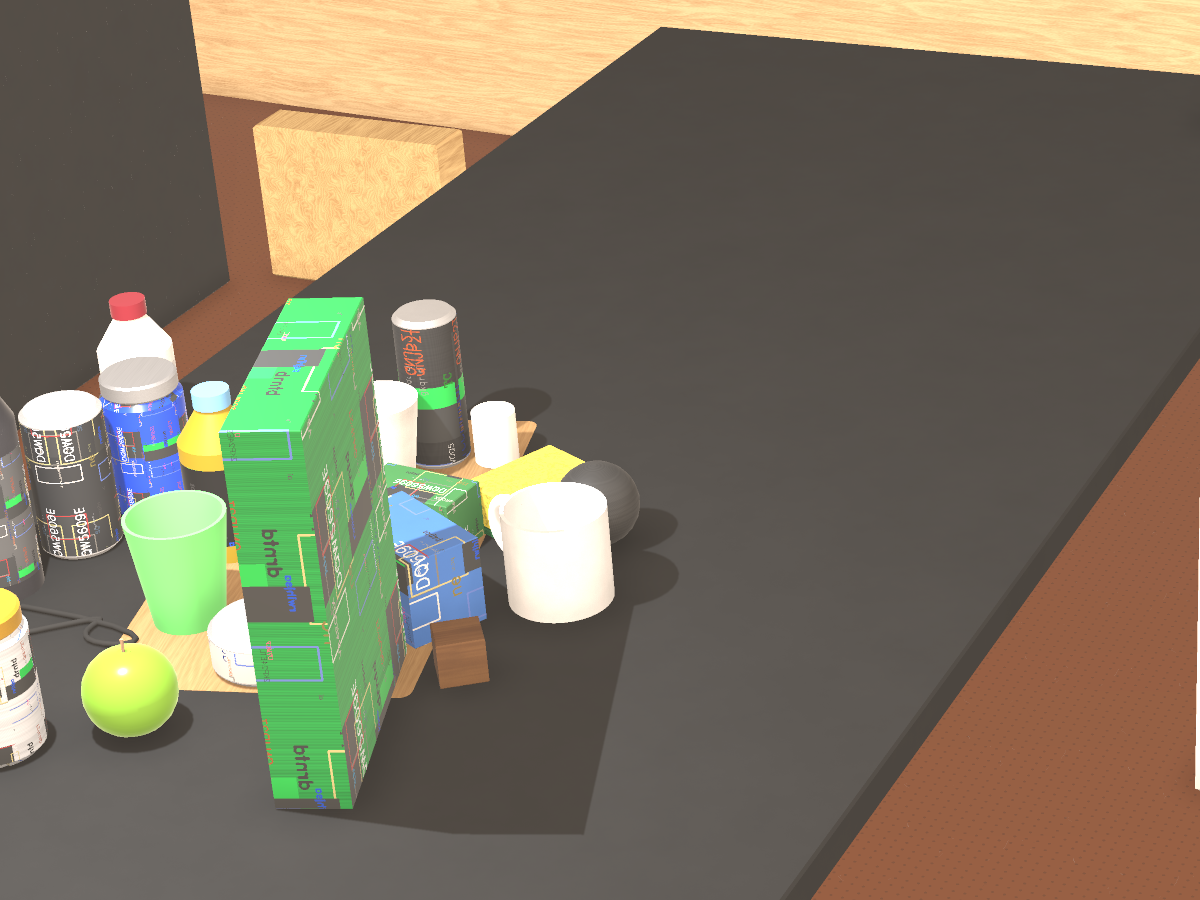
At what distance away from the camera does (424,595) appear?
7.112ft

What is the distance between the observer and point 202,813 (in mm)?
2005

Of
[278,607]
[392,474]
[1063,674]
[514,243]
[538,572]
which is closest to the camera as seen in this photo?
[278,607]

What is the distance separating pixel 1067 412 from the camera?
2444 millimetres

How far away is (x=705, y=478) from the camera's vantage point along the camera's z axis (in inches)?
94.05

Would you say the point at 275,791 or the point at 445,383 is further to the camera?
the point at 445,383

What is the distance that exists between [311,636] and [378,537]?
16.5 cm

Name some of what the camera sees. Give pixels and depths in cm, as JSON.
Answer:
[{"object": "box", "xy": [315, 550], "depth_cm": 190.4}]

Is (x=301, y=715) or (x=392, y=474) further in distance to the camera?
(x=392, y=474)

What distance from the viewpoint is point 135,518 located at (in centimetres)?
222.8

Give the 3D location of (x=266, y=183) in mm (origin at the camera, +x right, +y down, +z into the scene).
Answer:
(-546, -436, 4818)

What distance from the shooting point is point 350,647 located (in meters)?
1.994

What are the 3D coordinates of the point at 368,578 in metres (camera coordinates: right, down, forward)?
(-0.161, 0.090, 2.052)

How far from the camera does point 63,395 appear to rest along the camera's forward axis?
233.7cm

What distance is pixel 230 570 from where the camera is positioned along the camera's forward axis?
231.1cm

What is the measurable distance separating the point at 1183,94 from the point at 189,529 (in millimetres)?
1316

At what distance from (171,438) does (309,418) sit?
0.502 m

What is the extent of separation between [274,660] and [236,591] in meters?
0.341
